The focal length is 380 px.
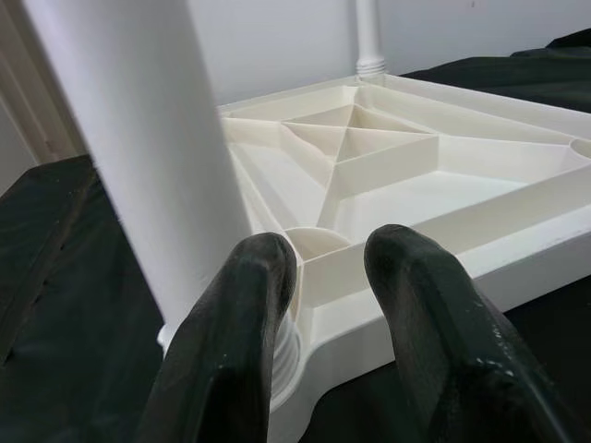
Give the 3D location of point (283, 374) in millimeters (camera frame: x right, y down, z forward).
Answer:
(-5, 53, 127)

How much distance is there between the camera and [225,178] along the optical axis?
0.331ft

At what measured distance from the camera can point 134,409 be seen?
0.570ft

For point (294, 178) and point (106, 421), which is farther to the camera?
point (294, 178)

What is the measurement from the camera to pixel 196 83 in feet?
0.295

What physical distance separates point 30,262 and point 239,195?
0.298 meters

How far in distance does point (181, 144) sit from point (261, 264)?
0.115 feet

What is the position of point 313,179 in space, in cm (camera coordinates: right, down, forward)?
(1.5, -3.9, 35.7)

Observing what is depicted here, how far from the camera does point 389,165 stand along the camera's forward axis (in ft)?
1.074

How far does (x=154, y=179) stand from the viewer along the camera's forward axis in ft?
0.288

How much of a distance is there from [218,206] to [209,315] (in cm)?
4.1

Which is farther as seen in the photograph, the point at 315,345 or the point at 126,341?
the point at 126,341

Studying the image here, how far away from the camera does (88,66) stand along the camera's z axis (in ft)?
0.248

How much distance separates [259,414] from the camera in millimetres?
63

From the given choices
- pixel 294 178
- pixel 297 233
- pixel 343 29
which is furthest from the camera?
pixel 343 29

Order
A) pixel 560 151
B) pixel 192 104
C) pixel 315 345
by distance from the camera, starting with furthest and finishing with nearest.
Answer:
pixel 560 151
pixel 315 345
pixel 192 104

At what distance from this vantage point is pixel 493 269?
17.5 centimetres

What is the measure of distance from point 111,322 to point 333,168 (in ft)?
0.637

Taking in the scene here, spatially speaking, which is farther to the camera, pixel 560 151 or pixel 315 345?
pixel 560 151

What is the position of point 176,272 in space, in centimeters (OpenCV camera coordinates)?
(-3.2, 1.4, 9.7)

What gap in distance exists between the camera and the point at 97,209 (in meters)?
0.393

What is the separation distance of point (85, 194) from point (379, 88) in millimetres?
418

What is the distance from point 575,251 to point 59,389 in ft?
0.905
